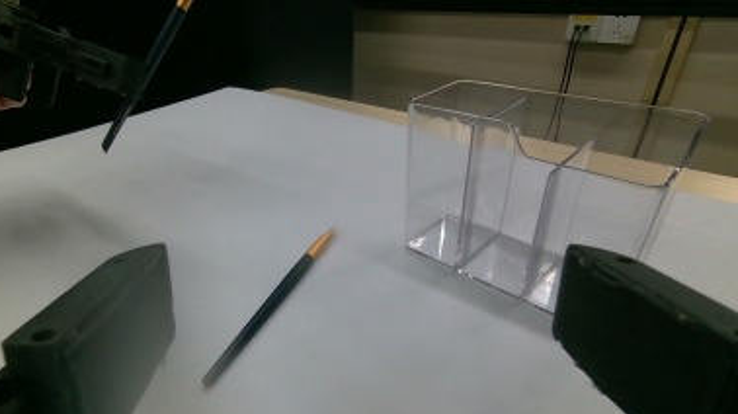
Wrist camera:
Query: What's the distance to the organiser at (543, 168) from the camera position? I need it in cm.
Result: The organiser at (543, 168) sits about 19.6 centimeters away.
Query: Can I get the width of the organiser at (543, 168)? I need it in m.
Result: roughly 0.127 meters
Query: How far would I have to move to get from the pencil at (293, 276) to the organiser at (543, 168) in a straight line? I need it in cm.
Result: Just about 15.0 centimeters.
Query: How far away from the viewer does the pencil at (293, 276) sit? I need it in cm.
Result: It's 26.4 centimeters away.
